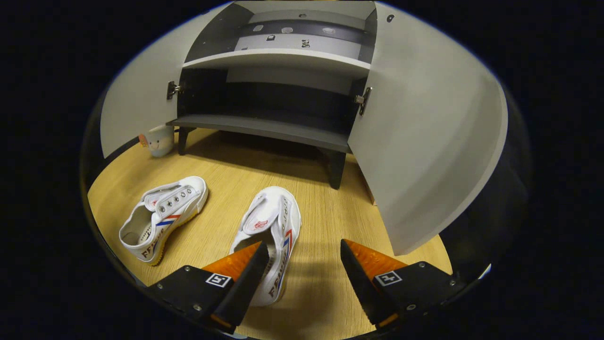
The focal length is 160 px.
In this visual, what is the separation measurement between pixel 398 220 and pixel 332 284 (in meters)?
0.158

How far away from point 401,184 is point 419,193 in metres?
0.026

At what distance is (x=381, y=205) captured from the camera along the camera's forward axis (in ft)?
0.475

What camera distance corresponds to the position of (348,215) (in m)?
0.299

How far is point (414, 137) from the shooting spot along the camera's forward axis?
106 millimetres

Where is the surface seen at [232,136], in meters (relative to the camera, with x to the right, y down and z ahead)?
(-0.270, -0.163, 0.518)

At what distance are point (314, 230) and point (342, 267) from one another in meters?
0.094

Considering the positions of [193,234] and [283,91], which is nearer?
[193,234]

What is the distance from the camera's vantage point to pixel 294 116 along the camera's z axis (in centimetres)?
42.1

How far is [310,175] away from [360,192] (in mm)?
144

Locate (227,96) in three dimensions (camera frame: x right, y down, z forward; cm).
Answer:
(-30.7, -35.3, 47.7)

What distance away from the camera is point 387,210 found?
0.434 feet

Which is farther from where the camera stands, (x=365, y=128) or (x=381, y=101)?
(x=365, y=128)

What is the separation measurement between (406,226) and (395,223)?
0.68 inches

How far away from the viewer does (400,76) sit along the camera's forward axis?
11.4cm

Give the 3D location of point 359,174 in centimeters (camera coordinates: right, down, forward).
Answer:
(18.2, 0.1, 45.9)

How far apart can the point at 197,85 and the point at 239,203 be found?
1.459 feet

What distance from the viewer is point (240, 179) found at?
1.074ft

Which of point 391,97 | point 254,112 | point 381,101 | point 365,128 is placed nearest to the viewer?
point 391,97

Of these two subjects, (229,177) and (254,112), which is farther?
(254,112)

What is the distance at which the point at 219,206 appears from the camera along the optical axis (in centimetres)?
24.8

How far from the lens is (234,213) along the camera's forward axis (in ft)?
0.798

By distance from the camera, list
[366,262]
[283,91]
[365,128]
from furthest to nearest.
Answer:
[283,91]
[365,128]
[366,262]
